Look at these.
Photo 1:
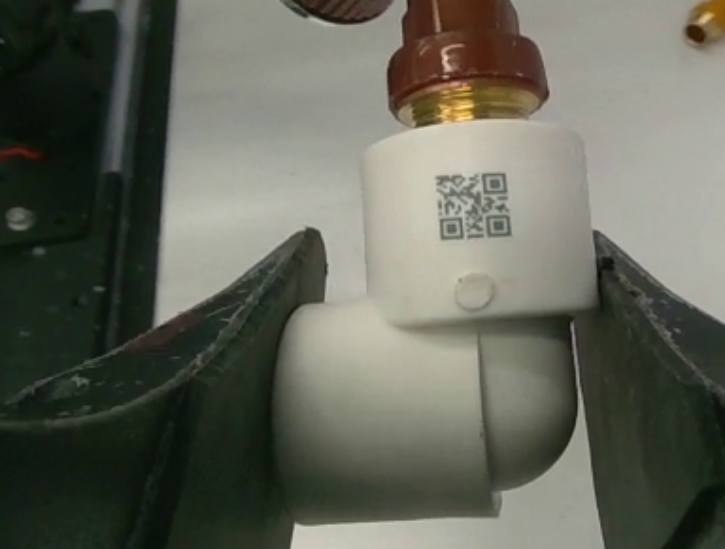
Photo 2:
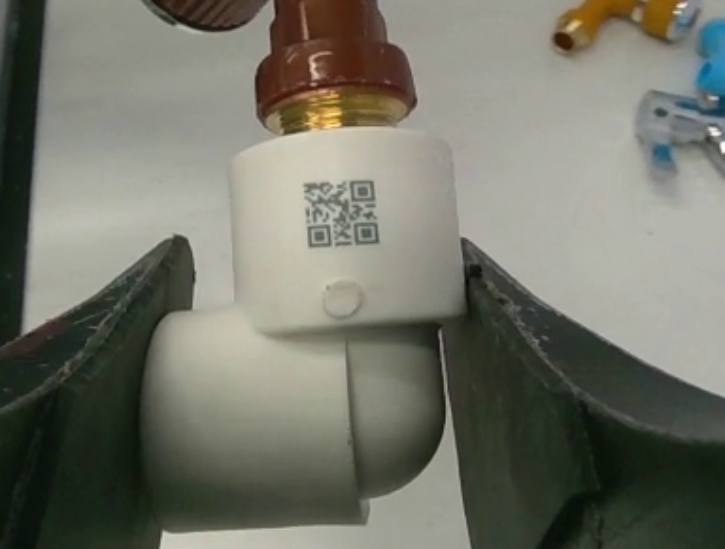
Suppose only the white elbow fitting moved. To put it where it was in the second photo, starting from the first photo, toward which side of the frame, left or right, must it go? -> left
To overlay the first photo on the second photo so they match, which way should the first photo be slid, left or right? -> left
